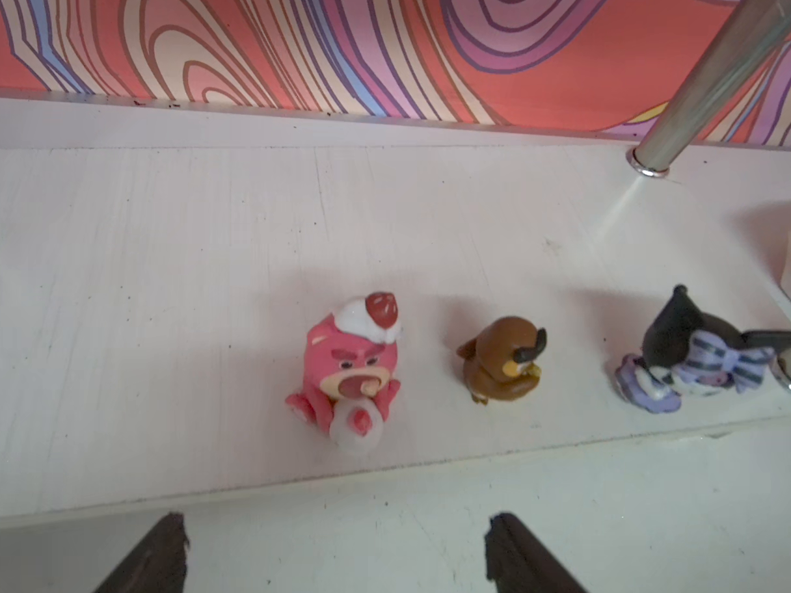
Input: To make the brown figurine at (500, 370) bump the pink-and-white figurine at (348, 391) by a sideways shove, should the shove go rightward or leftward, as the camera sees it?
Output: leftward
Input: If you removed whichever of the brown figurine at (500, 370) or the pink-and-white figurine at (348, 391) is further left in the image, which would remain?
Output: the brown figurine
